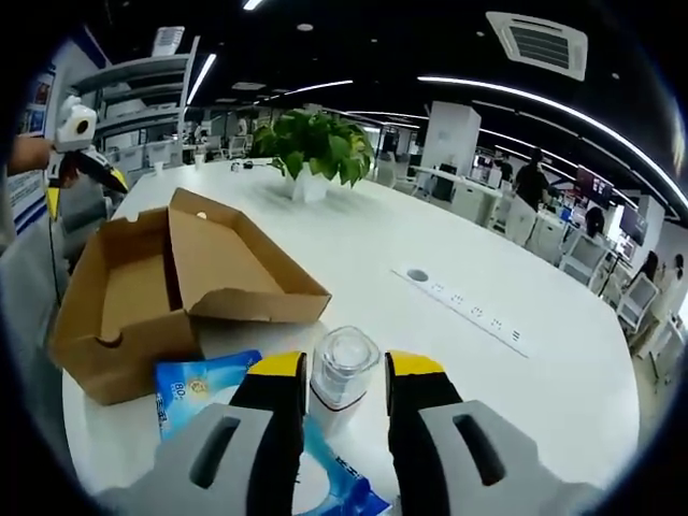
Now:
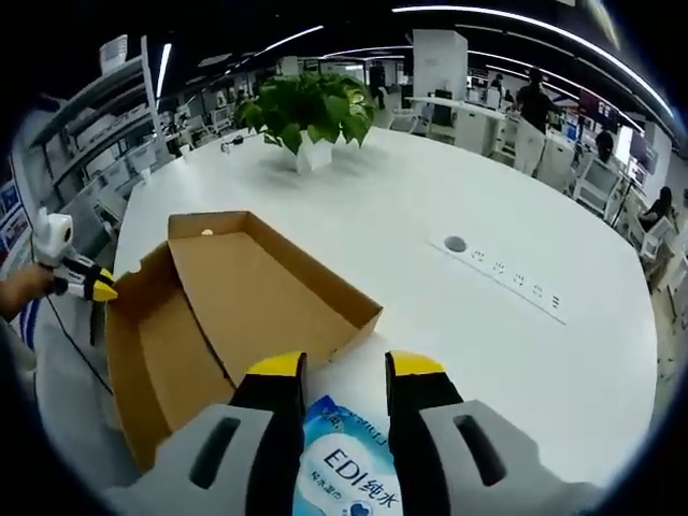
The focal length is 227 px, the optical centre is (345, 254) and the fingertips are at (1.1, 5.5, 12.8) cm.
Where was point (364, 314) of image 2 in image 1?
[311, 295]
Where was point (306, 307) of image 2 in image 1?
[264, 284]
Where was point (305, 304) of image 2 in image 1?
[264, 283]
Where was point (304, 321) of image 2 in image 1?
[259, 292]
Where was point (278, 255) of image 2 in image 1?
[254, 248]
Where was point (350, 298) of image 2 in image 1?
[302, 282]
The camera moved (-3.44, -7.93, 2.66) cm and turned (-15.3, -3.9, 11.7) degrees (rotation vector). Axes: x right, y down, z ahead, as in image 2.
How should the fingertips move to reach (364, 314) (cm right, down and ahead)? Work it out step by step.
Match in image 1: (311, 295)
Lens distortion: small
Corrected for the turn = (311, 295) rotated by (15.3, 3.9, -11.7) degrees = (330, 239)
Parallax in y = 239 - 314 = -75 px
Pixels from centre = 239 - 254 = -15 px
Depth = (focal length × move down - pixels from centre × move ahead) / parallax = (227 × (-7.93) - (-15) × 2.66) / (-75) = (-1800.11 - (-39.9)) / (-75) = -1760.21 / (-75) = 23.5 cm
Right of the camera ≈ 2.1 cm
Down from the camera ≈ 6.4 cm
From the fingertips = (right, down, depth) - fingertips = (2.1, 6.4, 23.5) - (1.1, 5.5, 12.8) = (1.0, 0.9, 10.7) cm
Between the fingers? no
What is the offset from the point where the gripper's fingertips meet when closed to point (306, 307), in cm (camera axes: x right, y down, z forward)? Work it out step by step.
Match in image 1: (264, 284)
Lens distortion: small
Corrected for the turn = (264, 284) rotated by (15.3, 3.9, -11.7) degrees = (283, 237)
Parallax in y = 237 - 307 = -70 px
Pixels from centre = 237 - 254 = -17 px
Depth = (focal length × move down - pixels from centre × move ahead) / parallax = (227 × (-7.93) - (-17) × 2.66) / (-70) = (-1800.11 - (-45.22)) / (-70) = -1754.89 / (-70) = 25.1 cm
Right of the camera ≈ -4.4 cm
Down from the camera ≈ 6.1 cm
From the fingertips = (right, down, depth) - fingertips = (-4.4, 6.1, 25.1) - (1.1, 5.5, 12.8) = (-5.5, 0.6, 12.3) cm
Between the fingers? no
